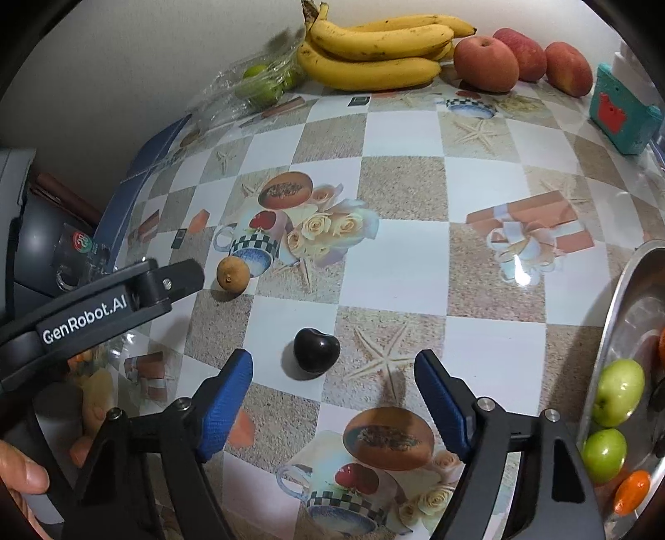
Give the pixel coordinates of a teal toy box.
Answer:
(624, 112)

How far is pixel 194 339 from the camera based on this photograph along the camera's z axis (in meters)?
0.190

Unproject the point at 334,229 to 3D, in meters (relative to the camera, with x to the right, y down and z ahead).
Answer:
(0.003, -0.039, 0.174)

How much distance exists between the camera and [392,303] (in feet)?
0.482

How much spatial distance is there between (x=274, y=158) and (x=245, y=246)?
0.097m

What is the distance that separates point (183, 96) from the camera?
0.362 metres

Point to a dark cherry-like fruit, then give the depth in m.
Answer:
(316, 349), 0.134 m

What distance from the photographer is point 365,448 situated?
12.5 cm

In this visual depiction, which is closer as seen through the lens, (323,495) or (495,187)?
(323,495)

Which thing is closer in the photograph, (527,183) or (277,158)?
(527,183)

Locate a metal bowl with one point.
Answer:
[615,332]

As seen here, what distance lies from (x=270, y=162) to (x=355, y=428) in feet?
0.770

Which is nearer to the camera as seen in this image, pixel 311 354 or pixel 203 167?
pixel 311 354

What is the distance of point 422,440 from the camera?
0.381 ft

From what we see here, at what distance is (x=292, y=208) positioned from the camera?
0.638 ft

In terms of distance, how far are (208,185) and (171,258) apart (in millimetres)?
92

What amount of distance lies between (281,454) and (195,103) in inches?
18.05

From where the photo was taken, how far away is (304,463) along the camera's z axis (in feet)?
0.431

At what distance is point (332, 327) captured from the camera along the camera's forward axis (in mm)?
155

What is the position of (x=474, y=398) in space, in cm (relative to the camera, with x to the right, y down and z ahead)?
(5.0, 3.9, 7.2)
